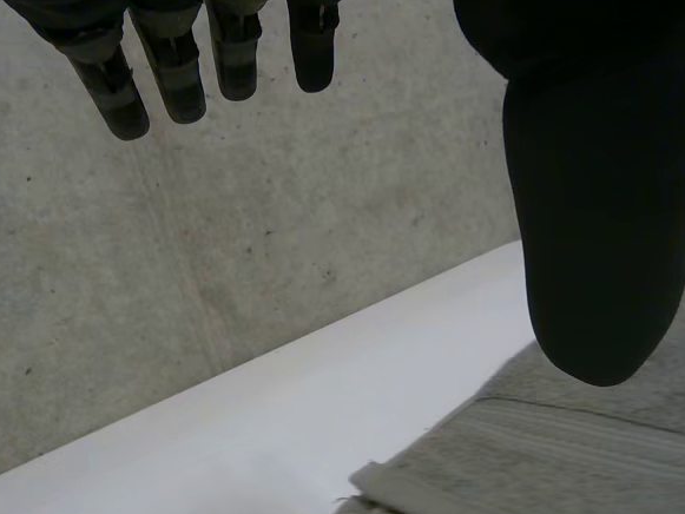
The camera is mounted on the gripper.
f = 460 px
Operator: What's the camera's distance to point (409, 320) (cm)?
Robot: about 61.9 cm
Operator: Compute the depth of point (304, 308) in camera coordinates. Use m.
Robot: about 0.714 m
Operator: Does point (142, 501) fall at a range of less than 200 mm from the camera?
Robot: no
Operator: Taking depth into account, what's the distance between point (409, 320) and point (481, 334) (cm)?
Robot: about 13.5 cm
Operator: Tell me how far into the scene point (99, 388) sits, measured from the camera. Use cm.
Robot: about 56.4 cm
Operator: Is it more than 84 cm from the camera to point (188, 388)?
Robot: no
